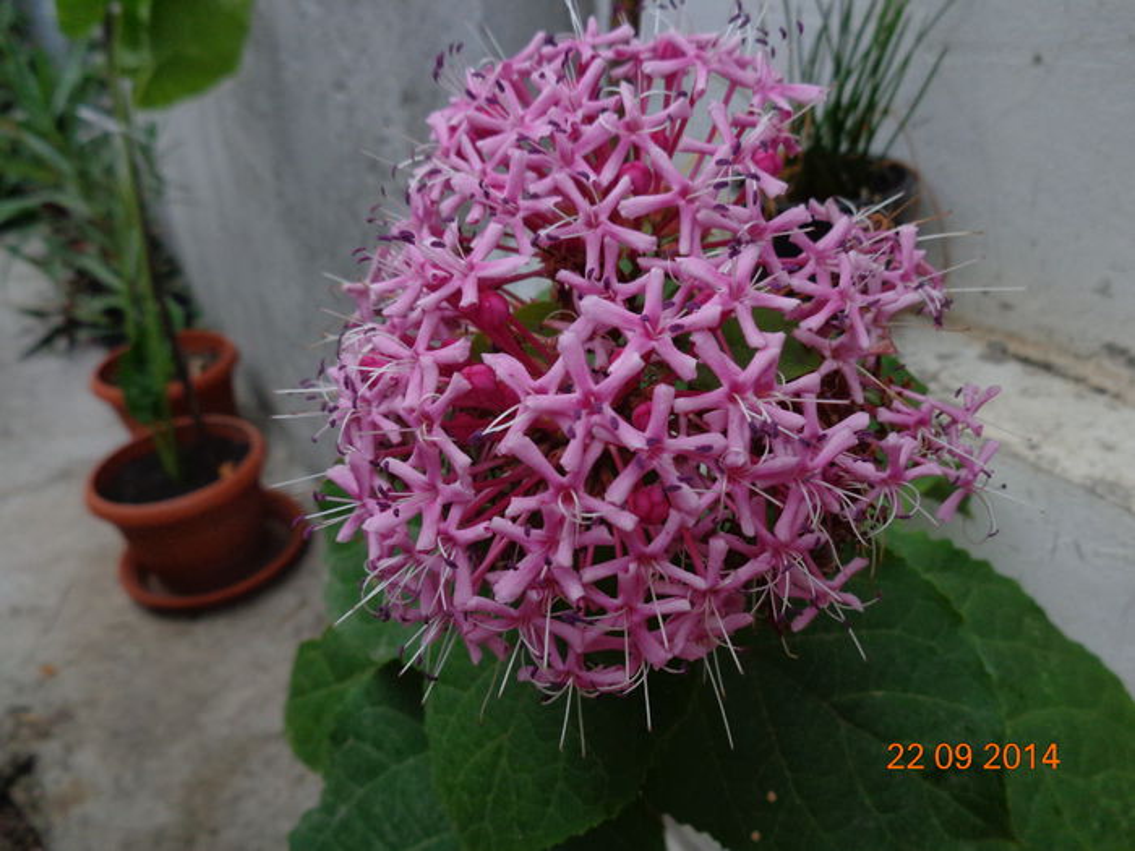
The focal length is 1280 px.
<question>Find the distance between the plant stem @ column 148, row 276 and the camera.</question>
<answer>~4.0 ft</answer>
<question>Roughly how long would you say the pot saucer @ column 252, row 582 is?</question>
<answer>~0.7 ft</answer>
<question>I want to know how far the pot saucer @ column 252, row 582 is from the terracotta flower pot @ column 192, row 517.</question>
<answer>~0.4 ft</answer>
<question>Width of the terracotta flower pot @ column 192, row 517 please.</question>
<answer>~0.6 ft</answer>
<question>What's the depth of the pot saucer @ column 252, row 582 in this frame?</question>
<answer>~4.5 ft</answer>
